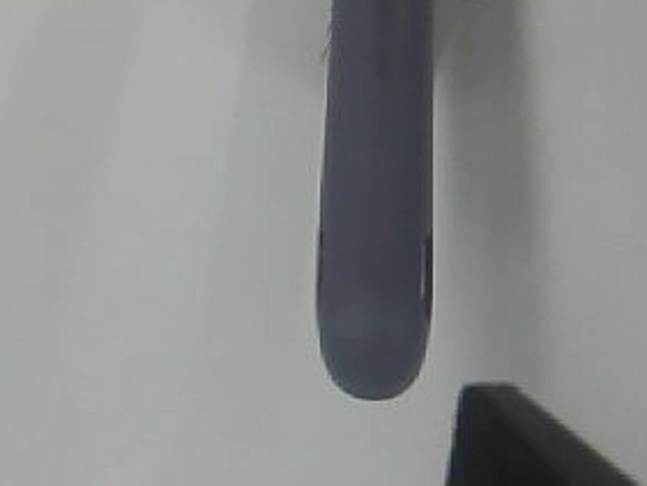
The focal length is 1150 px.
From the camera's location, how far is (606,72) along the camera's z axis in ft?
1.430

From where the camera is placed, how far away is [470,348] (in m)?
0.410

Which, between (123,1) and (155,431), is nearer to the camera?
(155,431)

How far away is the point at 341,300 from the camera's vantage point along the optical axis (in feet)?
0.920

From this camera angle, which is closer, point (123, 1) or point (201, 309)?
point (201, 309)

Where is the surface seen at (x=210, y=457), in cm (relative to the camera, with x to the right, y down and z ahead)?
(-3.9, 7.4, 40.4)

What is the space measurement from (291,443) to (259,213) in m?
0.084

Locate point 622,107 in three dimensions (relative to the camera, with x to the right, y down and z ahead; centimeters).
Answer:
(10.7, -5.0, 43.2)

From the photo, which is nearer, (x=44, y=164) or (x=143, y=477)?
(x=143, y=477)

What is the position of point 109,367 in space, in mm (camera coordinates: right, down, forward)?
(-77, 45, 414)

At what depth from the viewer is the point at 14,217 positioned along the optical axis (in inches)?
17.01

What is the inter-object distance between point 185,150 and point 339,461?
128 mm

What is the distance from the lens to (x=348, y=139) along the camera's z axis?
0.963ft

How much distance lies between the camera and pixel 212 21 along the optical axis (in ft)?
1.480

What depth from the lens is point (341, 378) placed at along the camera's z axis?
0.284 meters

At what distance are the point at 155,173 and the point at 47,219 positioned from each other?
0.148 feet

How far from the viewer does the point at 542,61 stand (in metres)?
0.439

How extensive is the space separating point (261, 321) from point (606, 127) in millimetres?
142

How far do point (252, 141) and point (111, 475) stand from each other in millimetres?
133

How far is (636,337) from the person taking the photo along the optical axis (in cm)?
40.9

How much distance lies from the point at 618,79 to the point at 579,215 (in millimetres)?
54
